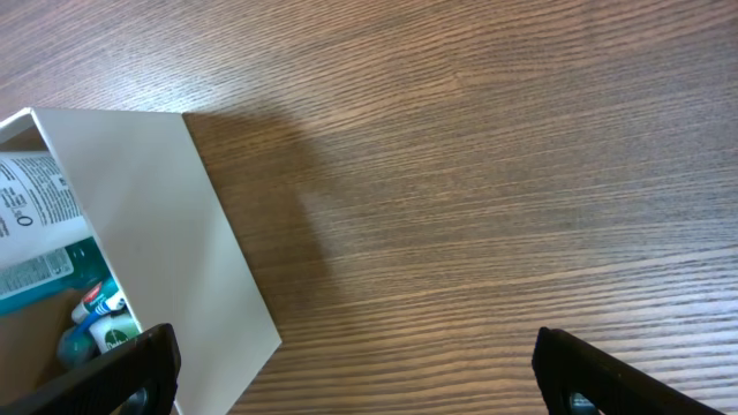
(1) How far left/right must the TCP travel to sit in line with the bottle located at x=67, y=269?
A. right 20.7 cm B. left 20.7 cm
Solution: B. left 20.7 cm
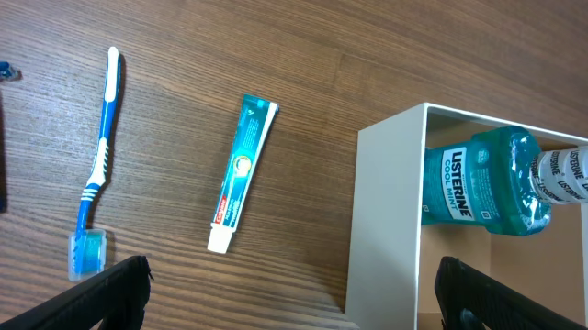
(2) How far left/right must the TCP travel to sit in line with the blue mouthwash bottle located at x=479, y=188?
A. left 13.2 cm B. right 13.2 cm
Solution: B. right 13.2 cm
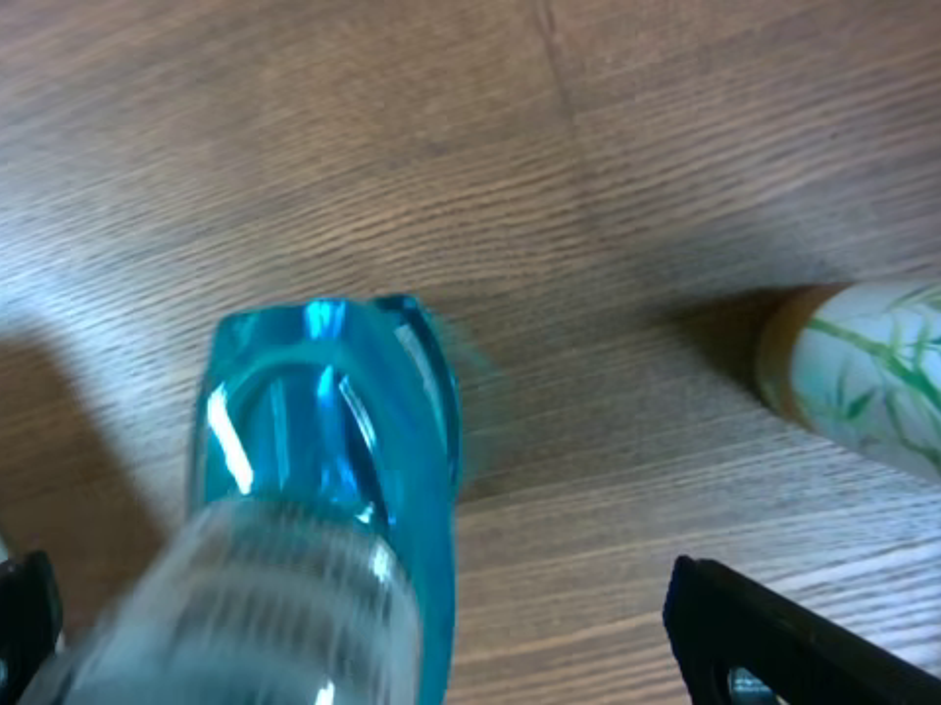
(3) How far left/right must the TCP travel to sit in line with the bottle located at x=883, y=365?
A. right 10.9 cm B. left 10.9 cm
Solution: A. right 10.9 cm
